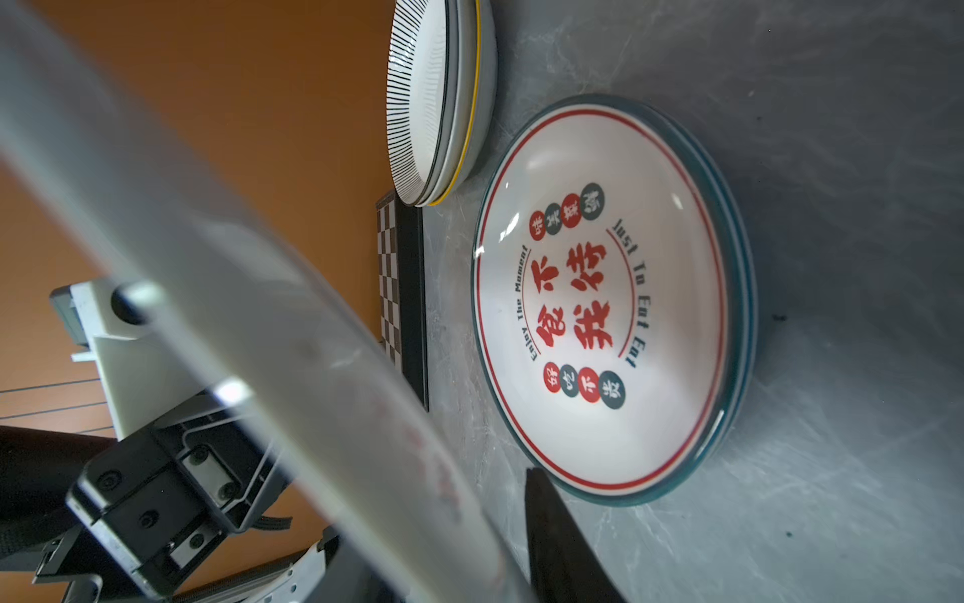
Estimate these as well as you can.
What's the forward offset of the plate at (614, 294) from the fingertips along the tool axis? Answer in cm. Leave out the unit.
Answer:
9.2
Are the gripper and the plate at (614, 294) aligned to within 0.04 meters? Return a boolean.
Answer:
false
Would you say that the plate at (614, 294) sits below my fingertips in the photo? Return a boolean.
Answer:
false
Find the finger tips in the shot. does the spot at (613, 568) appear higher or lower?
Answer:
lower
